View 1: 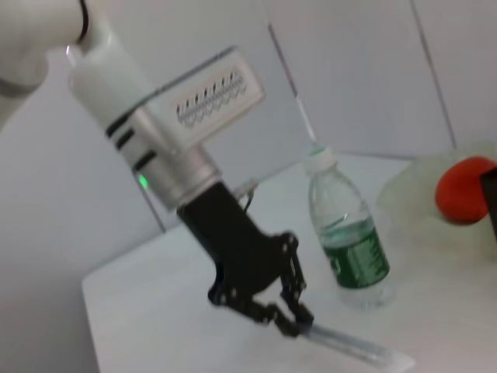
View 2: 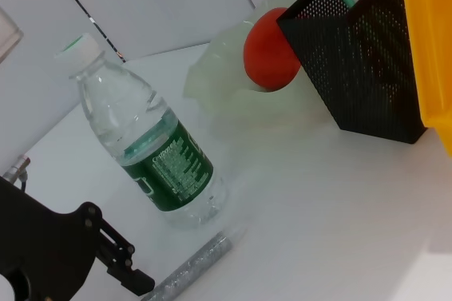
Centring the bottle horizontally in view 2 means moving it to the right.
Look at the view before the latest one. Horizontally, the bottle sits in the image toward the right.
